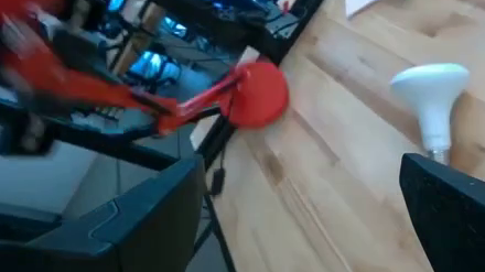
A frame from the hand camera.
- Is the target, the lightbulb seen at 428,85, left or right of where the fingers are? Tell me briefly.
- Should be right.
- How far forward until the jaws are level with the lightbulb seen at 428,85, in millimetres? Tell me briefly.
- Looks like 307 mm.
